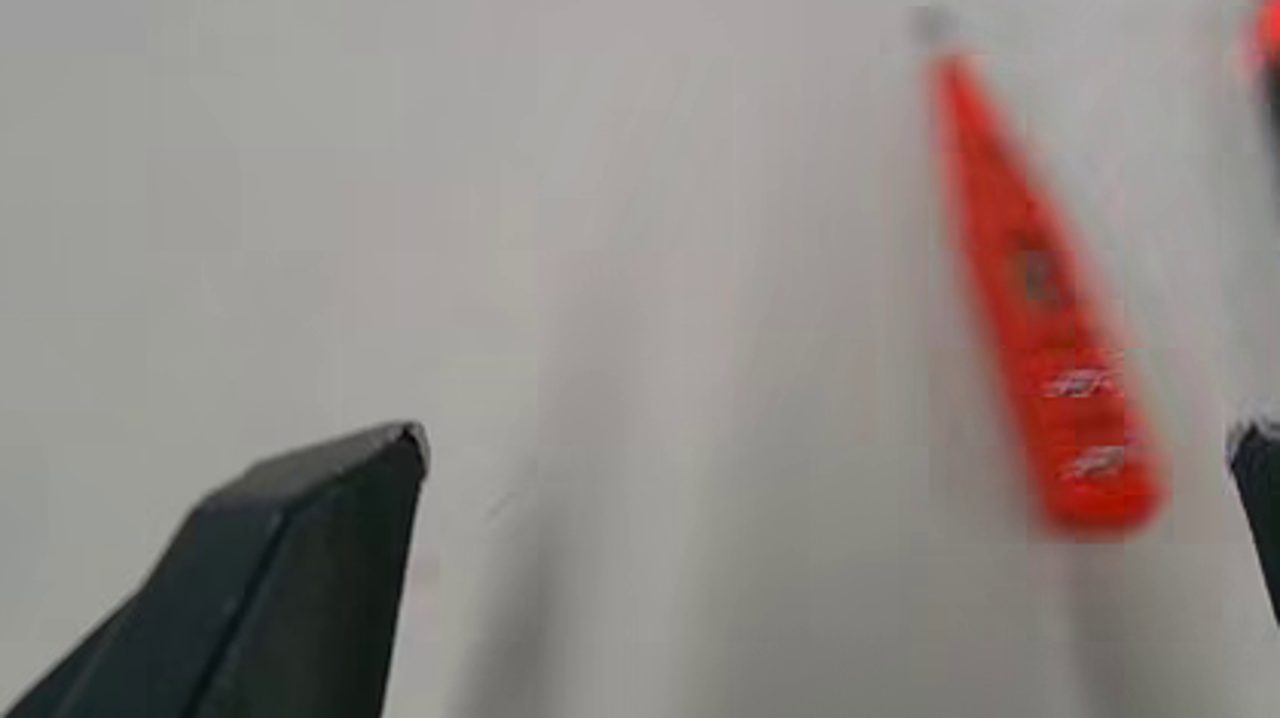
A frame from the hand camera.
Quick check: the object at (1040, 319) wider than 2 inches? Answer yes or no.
No

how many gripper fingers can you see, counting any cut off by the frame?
Two gripper fingers are visible.

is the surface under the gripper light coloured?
Yes, it's a pale grey.

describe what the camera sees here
Two dark gripper fingers come in from the lower left and the right edge over a plain pale grey surface. A blurry red tapered object with a greyish tip lies on the right side, and part of something red and black shows at the top right edge. The rest of the surface looks empty apart from soft shadows.

